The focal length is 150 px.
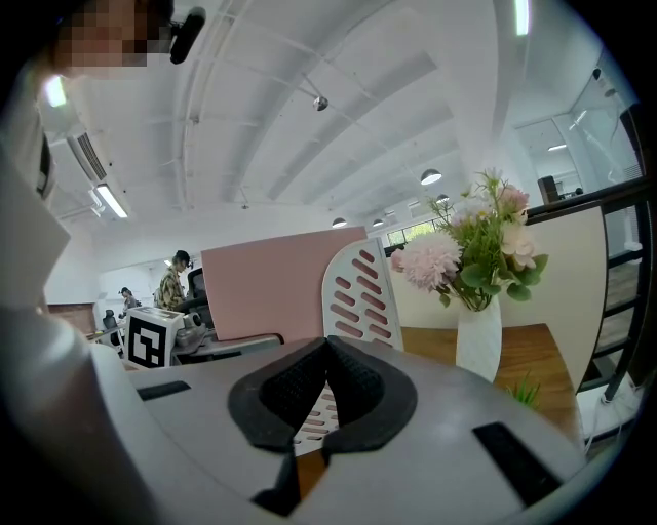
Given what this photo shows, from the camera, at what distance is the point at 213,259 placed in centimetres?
16.8

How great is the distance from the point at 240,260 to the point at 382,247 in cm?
19.3

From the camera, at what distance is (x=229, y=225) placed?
3804mm

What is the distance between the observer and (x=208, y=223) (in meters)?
3.50

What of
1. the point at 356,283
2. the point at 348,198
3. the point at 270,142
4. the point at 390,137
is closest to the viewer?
the point at 356,283

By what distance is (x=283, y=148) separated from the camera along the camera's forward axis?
108.52 inches

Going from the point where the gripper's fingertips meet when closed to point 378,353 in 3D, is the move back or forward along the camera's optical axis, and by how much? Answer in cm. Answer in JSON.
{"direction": "back", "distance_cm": 3.0}

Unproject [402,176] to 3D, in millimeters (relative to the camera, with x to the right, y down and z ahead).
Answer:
(2330, -2572, 4182)

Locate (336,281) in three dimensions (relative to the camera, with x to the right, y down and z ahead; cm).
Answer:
(1.1, 2.7, 19.6)

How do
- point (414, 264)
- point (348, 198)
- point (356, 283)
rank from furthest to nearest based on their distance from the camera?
point (348, 198) > point (356, 283) > point (414, 264)

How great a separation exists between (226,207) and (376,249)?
4.81 m

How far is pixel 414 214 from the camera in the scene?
5.37 metres

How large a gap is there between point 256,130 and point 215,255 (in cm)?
324.0

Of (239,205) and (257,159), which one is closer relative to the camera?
(257,159)

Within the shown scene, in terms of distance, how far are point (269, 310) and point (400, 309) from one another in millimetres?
457

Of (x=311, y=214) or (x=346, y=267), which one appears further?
(x=311, y=214)

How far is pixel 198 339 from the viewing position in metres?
0.15

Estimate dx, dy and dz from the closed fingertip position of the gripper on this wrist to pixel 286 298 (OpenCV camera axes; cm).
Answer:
(-4.2, -0.6, 7.4)

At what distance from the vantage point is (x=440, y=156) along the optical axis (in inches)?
129.78

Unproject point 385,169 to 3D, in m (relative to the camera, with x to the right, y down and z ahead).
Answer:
(1.639, -2.557, 3.876)

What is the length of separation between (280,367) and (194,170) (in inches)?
149.36

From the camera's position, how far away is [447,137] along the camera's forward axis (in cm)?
262.2

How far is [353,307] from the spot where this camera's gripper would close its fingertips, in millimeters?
101

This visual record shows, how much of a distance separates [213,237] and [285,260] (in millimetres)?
4522

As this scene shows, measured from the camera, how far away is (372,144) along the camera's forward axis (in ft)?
10.02

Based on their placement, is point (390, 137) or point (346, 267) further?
point (390, 137)

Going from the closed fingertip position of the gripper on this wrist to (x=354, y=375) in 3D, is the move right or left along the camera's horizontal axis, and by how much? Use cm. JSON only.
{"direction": "right", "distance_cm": 2.1}
